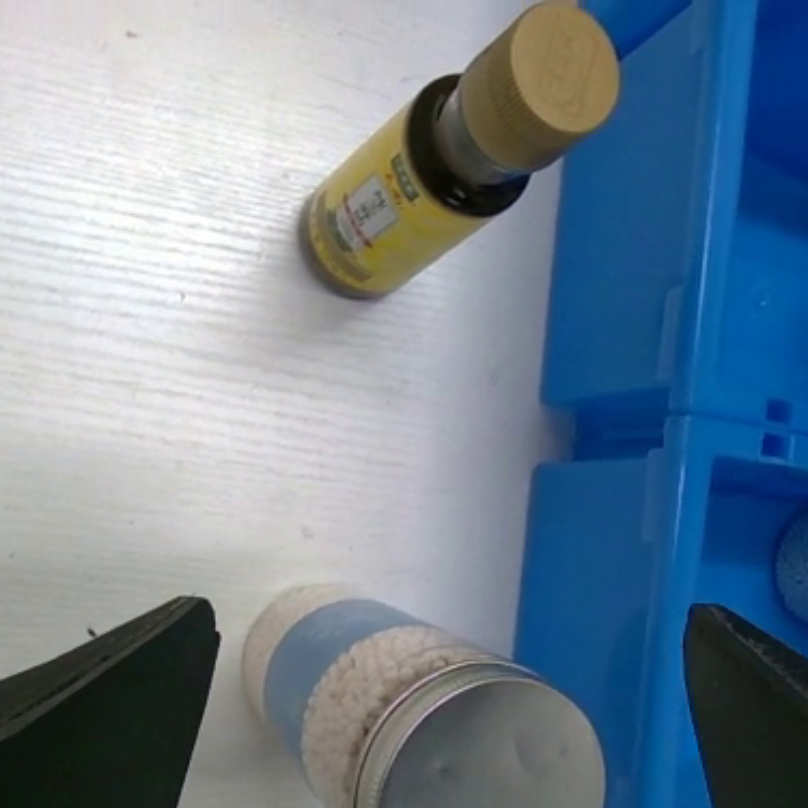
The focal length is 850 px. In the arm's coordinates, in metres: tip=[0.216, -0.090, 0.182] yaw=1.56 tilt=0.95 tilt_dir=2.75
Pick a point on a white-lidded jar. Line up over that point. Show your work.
White-lidded jar: at (455, 765)
Spot straight below the gripper: (240, 558)
Gap right in the picture ≈ 0.014 m
Gap up in the picture ≈ -0.035 m
Picture right, in the arm's axes = (cos(yaw), sin(yaw)) = (cos(1.56), sin(1.56)) = (0.011, 1.000)
Picture up, in the arm's axes = (-sin(yaw), cos(yaw)) = (-1.000, 0.011)
Move = gap right × picture right + gap up × picture up = 0.014 × (0.011, 1.000) + (-0.035) × (-1.000, 0.011) = (0.035, 0.014) m
Goal = tip + move = (0.216, -0.090) + (0.035, 0.014) = (0.251, -0.076) m
Distance to move = √(0.035² + 0.014²) = 0.038 m
Lined up already (within 0.02 m)? 0.038 ≥ 0.02, so no
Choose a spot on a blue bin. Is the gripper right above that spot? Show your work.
Blue bin: at (647, 528)
Spot straight below the gripper: (240, 558)
Gap right in the picture ≈ 0.102 m
Gap up in the picture ≈ 0.012 m
Picture right, in the arm's axes = (cos(yaw), sin(yaw)) = (cos(1.56), sin(1.56)) = (0.011, 1.000)
Picture up, in the arm's axes = (-sin(yaw), cos(yaw)) = (-1.000, 0.011)
Move = gap right × picture right + gap up × picture up = 0.102 × (0.011, 1.000) + 0.012 × (-1.000, 0.011) = (-0.011, 0.102) m
Goal = tip + move = (0.216, -0.090) + (-0.011, 0.102) = (0.205, 0.012) m
Distance to move = √((-0.011)² + 0.102²) = 0.103 m
Lined up (within 0.02 m)? 0.103 ≥ 0.02, so no
